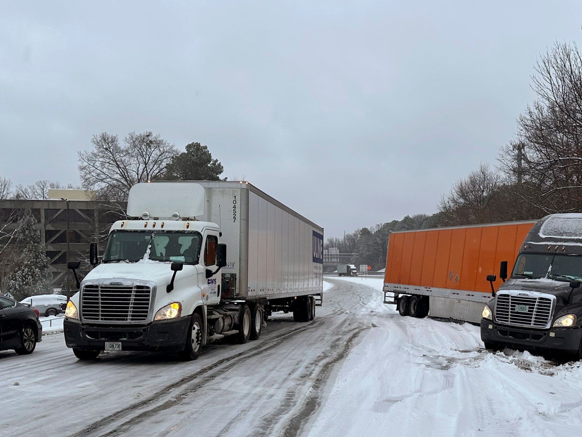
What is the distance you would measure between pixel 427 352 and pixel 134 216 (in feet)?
23.4

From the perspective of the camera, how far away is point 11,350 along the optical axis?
55.1 feet

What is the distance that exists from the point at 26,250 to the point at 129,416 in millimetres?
51782

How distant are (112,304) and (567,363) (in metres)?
8.97

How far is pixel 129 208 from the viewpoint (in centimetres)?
1583

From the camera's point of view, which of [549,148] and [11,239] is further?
[11,239]

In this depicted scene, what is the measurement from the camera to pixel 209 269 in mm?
14984

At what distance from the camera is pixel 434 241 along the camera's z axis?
2904 cm

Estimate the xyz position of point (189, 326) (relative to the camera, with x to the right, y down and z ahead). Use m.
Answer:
(-1.98, 2.11, 13.65)

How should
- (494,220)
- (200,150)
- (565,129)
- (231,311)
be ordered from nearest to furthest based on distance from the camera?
(231,311), (565,129), (494,220), (200,150)

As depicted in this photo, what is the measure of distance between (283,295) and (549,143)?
10.2 meters

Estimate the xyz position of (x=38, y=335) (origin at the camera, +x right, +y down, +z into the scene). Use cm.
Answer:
(-591, 274, 1632)

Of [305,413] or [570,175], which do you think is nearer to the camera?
[305,413]

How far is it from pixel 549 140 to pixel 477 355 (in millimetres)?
11486

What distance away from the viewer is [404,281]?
104 ft

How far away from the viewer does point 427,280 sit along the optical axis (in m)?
29.3

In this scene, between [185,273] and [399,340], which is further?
[399,340]

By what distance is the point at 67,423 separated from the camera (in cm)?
784

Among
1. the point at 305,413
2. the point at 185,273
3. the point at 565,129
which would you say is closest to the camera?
the point at 305,413

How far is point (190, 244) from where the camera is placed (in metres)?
14.7

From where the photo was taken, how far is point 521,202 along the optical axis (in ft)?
133

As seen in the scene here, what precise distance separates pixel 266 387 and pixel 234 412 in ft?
6.29

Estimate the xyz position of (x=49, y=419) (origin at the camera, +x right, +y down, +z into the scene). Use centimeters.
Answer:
(-278, 232, 805)
